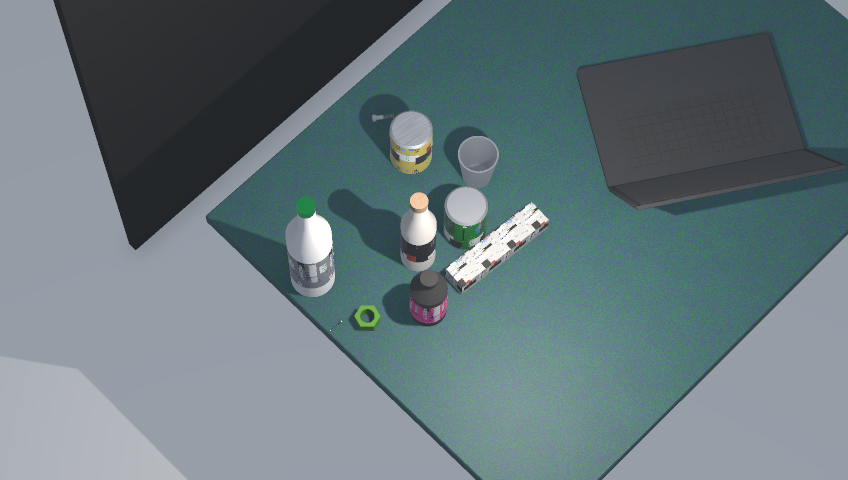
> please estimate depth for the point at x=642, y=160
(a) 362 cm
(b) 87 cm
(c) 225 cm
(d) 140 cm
a
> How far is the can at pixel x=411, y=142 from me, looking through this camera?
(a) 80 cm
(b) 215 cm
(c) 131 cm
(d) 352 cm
d
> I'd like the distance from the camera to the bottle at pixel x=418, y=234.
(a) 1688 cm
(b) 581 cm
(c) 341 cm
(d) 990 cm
c
